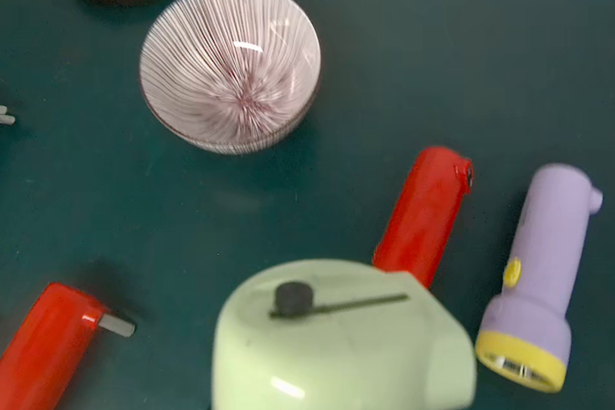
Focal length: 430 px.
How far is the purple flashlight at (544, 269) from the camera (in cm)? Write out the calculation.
True size ≈ 12.9 cm
Edge pixels: (514, 381), (572, 166)
Apparent size = √((572 - 514)² + (381 - 166)²) = 223 px
Distance = focal length × true size / apparent size = 430 × 12.9 / 223 = 24.9 cm
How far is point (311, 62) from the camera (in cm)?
28.8
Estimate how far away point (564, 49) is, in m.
0.352
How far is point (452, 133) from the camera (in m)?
0.323
